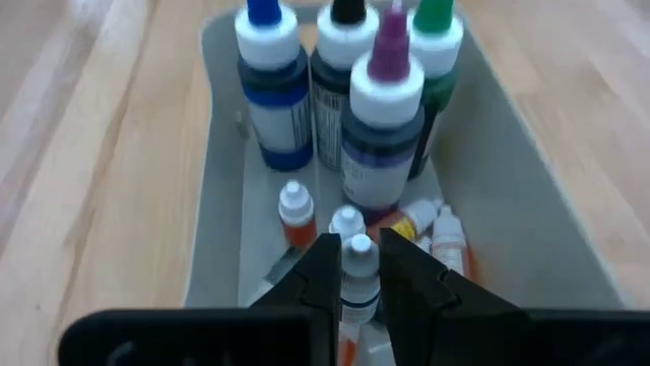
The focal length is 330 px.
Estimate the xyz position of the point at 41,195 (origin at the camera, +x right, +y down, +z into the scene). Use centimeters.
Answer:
(-18.7, 0.7, 21.5)

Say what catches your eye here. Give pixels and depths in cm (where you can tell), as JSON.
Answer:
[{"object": "small whitish food coloring bottle", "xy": [358, 266], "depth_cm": 9.8}, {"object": "clear rectangular plastic tray", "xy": [218, 163]}]

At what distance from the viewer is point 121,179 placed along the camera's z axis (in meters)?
0.22

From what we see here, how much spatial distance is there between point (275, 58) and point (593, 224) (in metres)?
0.20

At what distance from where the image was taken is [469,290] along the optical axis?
0.214ft

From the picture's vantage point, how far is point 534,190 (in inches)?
4.94

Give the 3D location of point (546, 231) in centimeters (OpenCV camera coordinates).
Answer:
(8.1, 1.7, 12.0)

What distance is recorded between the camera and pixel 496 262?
0.15 m

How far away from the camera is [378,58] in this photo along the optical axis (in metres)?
0.12

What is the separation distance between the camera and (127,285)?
18.1 centimetres

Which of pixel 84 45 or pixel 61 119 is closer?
pixel 61 119

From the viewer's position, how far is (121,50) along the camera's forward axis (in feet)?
0.98

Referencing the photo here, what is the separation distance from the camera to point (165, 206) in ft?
0.68

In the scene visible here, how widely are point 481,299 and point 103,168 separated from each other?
0.25 m

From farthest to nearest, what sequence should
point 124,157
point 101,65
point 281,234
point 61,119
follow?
point 101,65
point 61,119
point 124,157
point 281,234

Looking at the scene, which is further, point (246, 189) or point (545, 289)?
point (246, 189)

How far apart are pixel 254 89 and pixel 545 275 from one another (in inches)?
5.63

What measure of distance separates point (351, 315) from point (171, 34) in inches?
12.31
